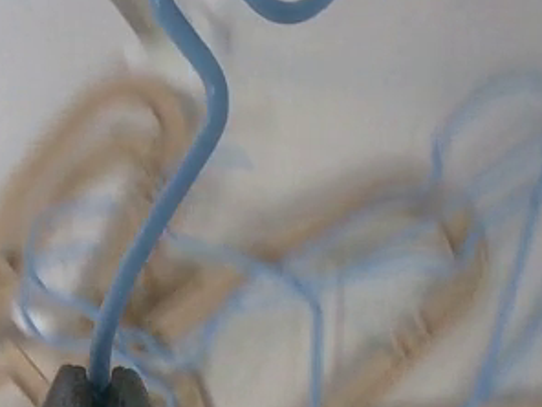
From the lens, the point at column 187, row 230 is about 17.6 inches away.
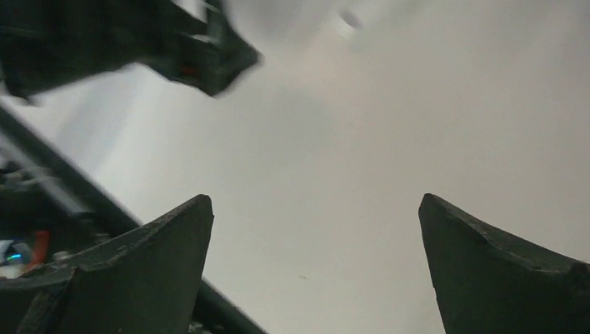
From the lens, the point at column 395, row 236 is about 14.0 inches away.
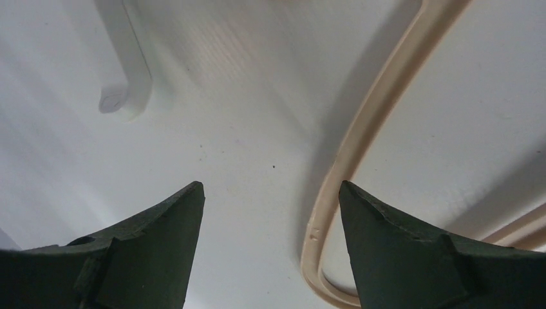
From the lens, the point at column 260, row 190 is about 8.0 inches away.
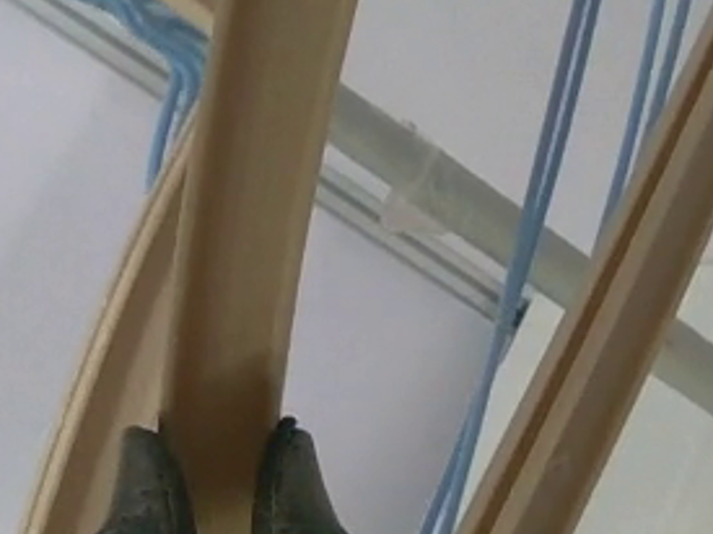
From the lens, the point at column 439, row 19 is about 29.8 inches away.
